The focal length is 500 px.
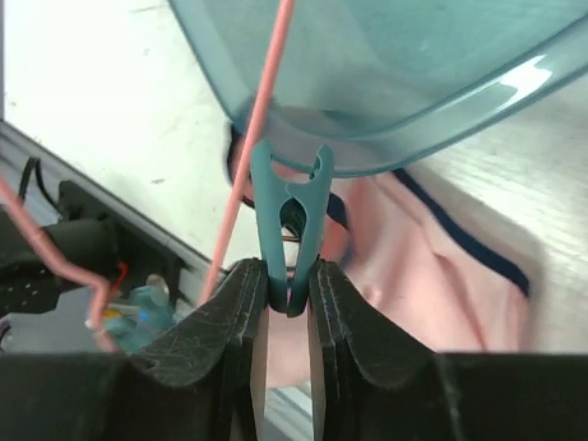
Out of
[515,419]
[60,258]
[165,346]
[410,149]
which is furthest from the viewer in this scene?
[60,258]

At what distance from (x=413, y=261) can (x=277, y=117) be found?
0.385ft

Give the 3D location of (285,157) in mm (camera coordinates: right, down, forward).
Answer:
(-4, -25, 199)

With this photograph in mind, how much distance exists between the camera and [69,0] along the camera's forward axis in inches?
18.39

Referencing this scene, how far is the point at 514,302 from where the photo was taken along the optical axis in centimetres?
24.3

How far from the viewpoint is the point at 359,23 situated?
0.272 meters

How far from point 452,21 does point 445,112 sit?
4.09 inches

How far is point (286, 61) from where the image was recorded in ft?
1.018

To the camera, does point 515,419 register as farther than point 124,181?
No

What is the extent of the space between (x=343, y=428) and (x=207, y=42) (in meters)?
0.197

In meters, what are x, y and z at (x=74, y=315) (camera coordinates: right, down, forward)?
(-0.248, 0.107, 0.567)

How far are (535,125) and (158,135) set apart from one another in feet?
0.946

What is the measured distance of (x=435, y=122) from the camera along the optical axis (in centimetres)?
16.3

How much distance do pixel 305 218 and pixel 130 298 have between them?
365 mm

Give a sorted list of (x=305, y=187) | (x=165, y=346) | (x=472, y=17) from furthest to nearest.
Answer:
(x=472, y=17)
(x=305, y=187)
(x=165, y=346)

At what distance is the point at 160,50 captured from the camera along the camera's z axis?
39.0cm

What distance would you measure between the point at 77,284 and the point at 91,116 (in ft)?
0.524

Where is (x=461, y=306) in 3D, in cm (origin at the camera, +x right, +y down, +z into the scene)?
(8.7, 4.5, 26.3)

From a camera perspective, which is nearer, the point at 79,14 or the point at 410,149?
the point at 410,149

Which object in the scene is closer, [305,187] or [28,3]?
[305,187]

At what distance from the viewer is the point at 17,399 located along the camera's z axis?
1.22 inches

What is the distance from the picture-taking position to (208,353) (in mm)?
78

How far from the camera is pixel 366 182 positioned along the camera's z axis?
277 millimetres
